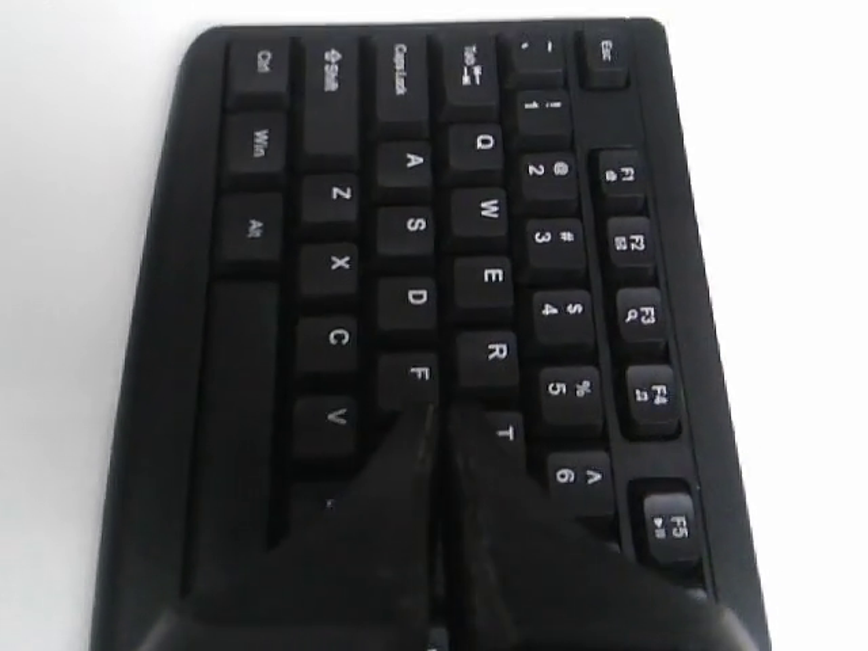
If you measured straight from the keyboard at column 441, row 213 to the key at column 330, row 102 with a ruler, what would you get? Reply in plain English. The vector from the keyboard at column 441, row 213 to the key at column 330, row 102 has a length of 4.4 cm.
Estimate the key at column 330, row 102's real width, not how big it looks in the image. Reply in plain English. The real-world width of the key at column 330, row 102 is close to 1.5 cm.
